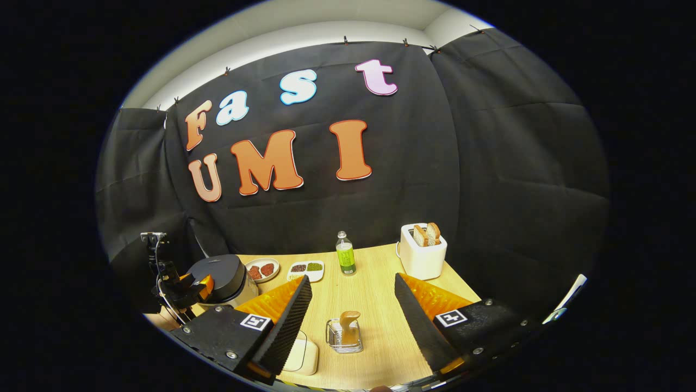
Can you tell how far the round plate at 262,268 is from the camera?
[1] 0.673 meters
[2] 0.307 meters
1
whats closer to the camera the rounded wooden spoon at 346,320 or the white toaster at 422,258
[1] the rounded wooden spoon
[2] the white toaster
1
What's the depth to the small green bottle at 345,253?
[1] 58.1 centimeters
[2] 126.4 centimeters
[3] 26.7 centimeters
1
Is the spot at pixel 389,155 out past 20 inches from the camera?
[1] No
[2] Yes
2
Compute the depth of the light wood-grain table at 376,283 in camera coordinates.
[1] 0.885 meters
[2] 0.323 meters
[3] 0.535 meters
3
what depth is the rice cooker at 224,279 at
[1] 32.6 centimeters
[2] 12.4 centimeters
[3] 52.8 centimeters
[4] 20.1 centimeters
1
